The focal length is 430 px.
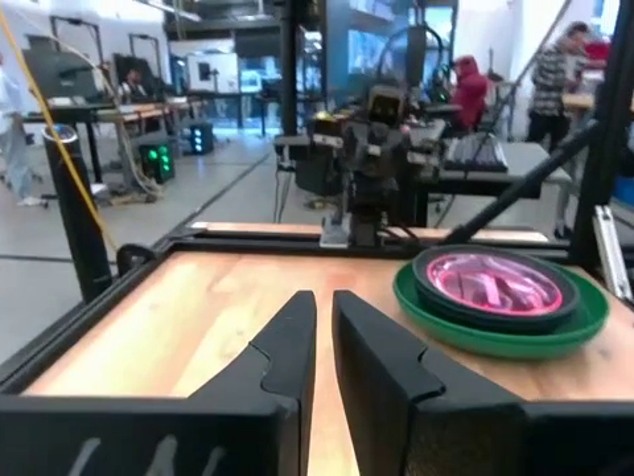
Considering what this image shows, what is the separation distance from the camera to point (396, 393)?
0.063 m

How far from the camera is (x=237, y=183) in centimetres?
497.5

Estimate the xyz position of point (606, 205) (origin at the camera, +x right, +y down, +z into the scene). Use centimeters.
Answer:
(45.6, -5.1, 70.9)

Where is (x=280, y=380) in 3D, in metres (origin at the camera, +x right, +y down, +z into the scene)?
(-0.005, 0.021, 0.062)

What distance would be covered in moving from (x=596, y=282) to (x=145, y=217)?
3.724 m

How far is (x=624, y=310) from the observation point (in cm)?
61.6

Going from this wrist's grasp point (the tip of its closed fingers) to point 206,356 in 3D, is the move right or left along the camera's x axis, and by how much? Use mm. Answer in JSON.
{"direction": "left", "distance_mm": 134}

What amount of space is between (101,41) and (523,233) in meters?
5.838

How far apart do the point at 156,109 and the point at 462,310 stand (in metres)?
5.220

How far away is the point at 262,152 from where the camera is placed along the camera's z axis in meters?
6.202

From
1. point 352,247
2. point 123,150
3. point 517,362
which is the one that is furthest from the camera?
point 123,150

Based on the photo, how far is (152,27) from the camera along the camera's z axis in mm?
5585

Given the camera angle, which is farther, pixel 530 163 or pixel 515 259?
pixel 530 163

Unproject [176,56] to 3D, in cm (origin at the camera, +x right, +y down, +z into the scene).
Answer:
(-185.2, -238.4, 549.1)

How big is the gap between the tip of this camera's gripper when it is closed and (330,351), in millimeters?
424

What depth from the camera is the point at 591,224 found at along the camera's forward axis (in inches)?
28.14

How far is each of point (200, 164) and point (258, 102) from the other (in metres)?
1.162

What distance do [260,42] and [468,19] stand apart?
2.562 meters

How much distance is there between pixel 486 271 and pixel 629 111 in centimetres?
32.4

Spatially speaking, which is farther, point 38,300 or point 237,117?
point 237,117

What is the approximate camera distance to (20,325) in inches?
84.35

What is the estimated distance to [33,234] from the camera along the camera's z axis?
11.266ft

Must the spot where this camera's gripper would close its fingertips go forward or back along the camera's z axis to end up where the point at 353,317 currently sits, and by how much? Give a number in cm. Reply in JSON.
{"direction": "back", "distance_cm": 2.1}

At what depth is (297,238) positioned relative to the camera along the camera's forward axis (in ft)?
2.753

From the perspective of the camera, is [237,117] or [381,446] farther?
[237,117]

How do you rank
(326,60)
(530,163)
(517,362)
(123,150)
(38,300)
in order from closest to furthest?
(517,362) < (326,60) < (530,163) < (38,300) < (123,150)

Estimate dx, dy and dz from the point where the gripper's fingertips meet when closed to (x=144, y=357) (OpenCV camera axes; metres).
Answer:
(-0.208, 0.123, 0.386)
